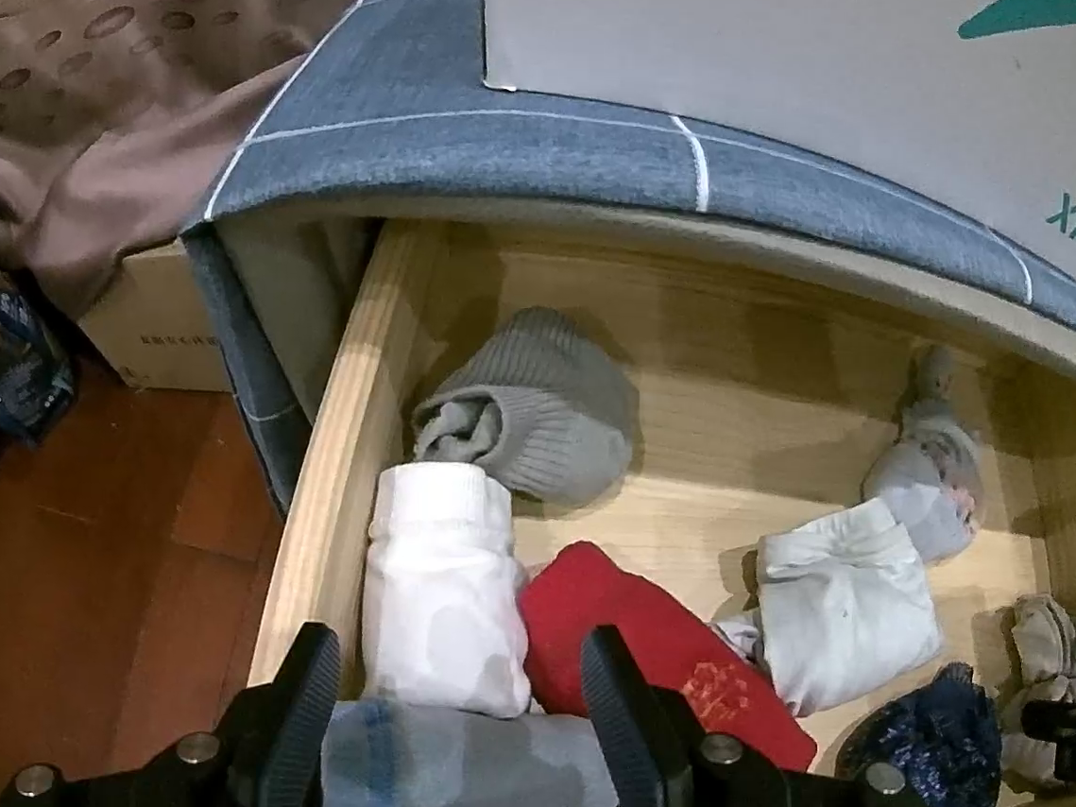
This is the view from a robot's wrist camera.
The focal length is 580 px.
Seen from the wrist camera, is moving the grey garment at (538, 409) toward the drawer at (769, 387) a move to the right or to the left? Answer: Right
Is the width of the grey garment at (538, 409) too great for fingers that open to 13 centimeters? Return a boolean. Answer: False
